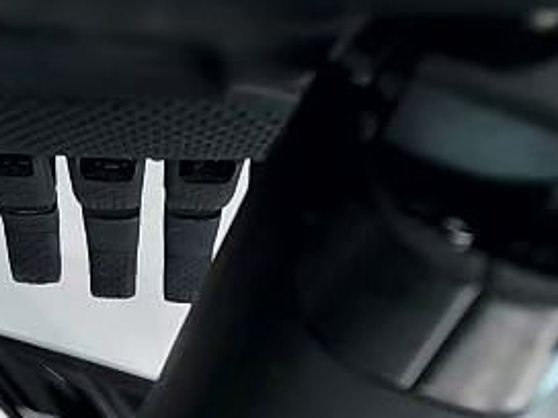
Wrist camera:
Q: How far do you reckon the spot at (210, 392) is from the spot at (29, 68)? (in m)
A: My estimate is 0.031 m.
Q: Depth reading at the spot at (401, 132)? (in m)
A: It's about 0.047 m away.
Q: Find the depth of the spot at (93, 203). (in m)
A: I'd estimate 0.144 m.
Q: Estimate how far from the lens the spot at (210, 392) is. (in m)
A: About 0.047 m from the camera.
